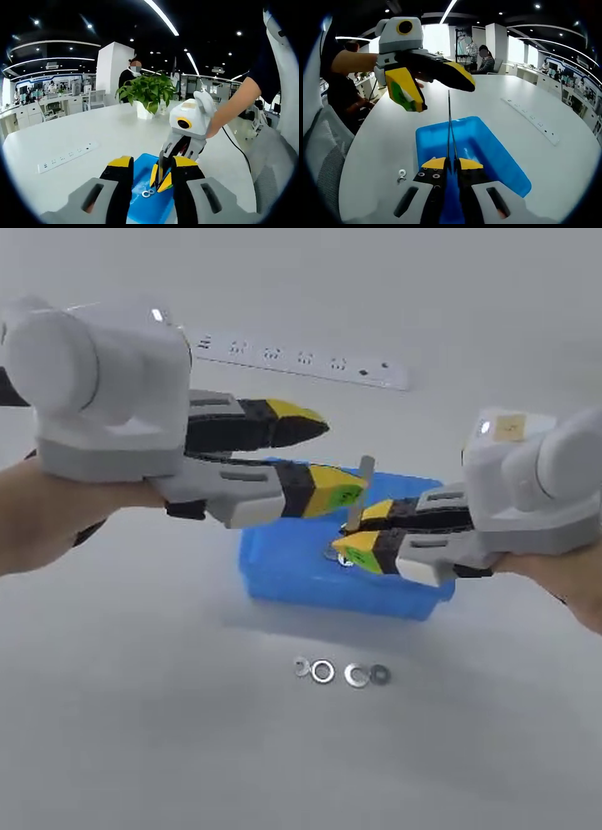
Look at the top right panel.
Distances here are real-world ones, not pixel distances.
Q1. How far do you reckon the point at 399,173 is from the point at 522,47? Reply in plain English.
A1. Measured point to point, the point at 399,173 and the point at 522,47 are 623.4 cm apart.

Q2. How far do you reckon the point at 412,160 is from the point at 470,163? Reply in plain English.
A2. Measured point to point, the point at 412,160 and the point at 470,163 are 12.7 cm apart.

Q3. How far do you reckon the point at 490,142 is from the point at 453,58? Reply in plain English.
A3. Measured point to point, the point at 490,142 and the point at 453,58 are 429.0 cm apart.

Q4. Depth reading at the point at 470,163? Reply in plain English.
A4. Along the camera's viewing axis, the point at 470,163 is 9.1 cm out.

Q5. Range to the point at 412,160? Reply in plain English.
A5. The point at 412,160 appears at a camera distance of 16.4 cm.

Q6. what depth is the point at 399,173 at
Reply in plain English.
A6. The estimated depth of the point at 399,173 from the camera is 13.7 cm.

